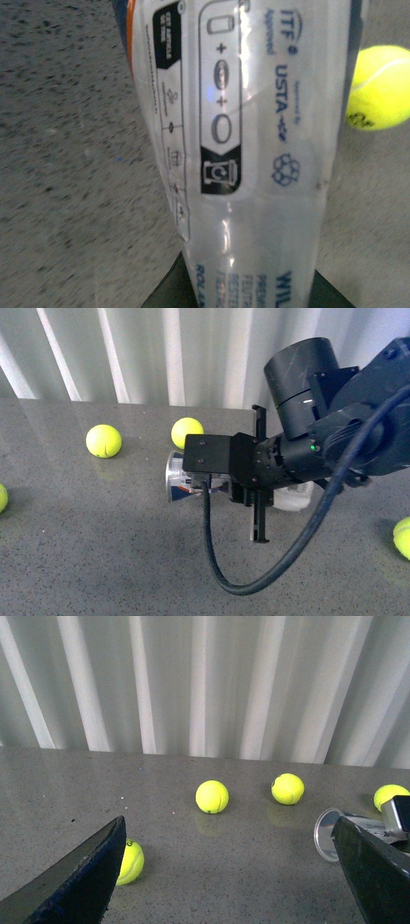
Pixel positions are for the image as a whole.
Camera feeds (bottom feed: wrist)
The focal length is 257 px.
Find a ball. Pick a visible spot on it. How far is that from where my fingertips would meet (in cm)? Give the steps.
Where the fingertips would meet: pixel (227, 827), depth ≈ 10.2 cm
Ball: pixel (129, 861), depth ≈ 36.4 cm
Ahead = object depth - fingertip depth = 36.4 - 10.2 = 26.2 cm
Right of the fingertips ≈ -11.6 cm
Down from the fingertips ≈ 10.4 cm
Total distance = √(ahead² + right² + down²) = √(26.2² + (-11.6)² + 10.4²) = 30.5 cm
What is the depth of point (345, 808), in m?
0.573
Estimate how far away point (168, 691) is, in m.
0.658
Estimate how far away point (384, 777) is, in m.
0.706
